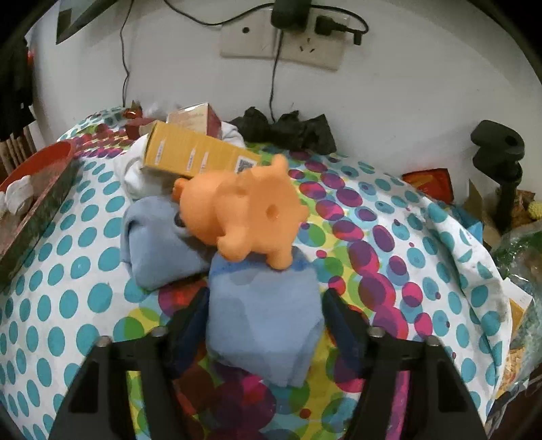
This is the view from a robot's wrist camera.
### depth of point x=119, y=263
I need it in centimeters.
roughly 13.0 cm

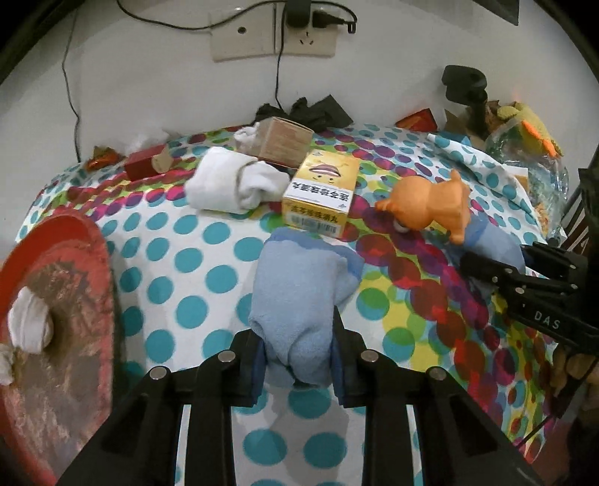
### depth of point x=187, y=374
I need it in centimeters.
roughly 7.1 cm

